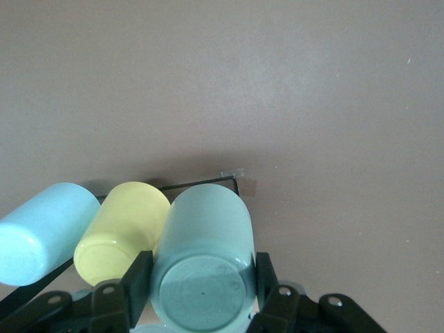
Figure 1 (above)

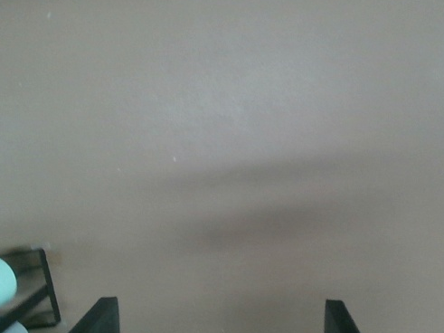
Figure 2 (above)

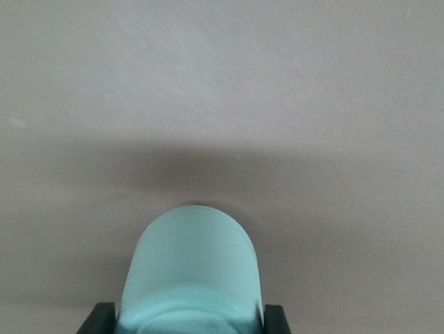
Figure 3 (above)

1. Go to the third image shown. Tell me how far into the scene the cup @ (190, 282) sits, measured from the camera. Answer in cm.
13.1
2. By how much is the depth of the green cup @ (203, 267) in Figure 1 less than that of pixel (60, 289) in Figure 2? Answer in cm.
45.5
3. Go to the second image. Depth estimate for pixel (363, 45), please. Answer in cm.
51.4
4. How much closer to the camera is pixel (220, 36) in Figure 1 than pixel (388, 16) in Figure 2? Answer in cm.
17.8
